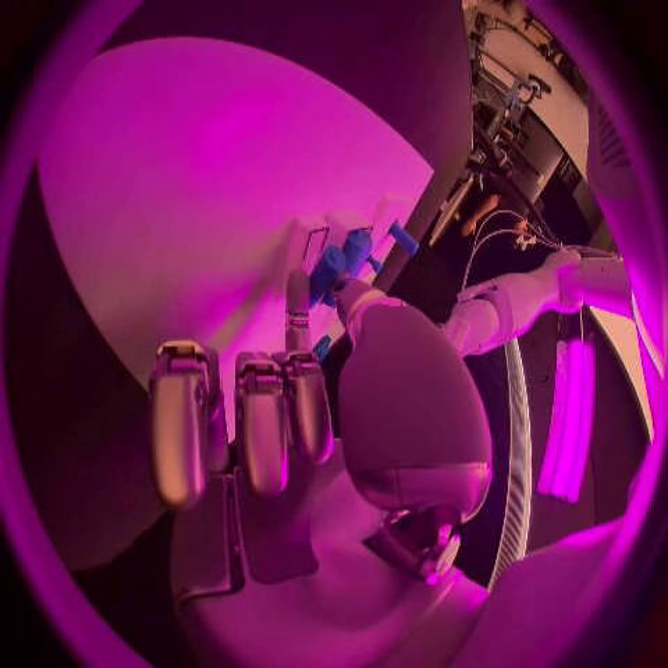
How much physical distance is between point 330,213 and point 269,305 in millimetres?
72

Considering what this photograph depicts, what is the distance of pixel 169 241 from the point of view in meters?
0.054

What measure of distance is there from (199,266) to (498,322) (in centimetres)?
43.8

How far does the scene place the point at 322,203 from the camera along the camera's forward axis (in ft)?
0.368

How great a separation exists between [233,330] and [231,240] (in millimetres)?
58

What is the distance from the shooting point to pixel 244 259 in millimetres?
94

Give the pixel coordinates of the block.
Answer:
(343, 262)

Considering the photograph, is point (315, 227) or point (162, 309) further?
point (315, 227)

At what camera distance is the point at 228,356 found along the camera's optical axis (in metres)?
0.135

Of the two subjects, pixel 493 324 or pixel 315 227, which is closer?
pixel 315 227

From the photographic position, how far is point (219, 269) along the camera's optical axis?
0.084 m

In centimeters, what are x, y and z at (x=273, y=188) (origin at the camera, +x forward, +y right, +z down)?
(7.9, -2.7, -5.6)

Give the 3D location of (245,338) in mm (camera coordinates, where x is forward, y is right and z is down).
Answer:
(140, -67, 4)

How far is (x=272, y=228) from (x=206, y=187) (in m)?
0.044

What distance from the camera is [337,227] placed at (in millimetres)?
120

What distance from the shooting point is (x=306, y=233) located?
0.105 meters

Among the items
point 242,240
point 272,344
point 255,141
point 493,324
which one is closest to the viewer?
point 255,141

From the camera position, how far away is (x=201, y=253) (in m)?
0.071
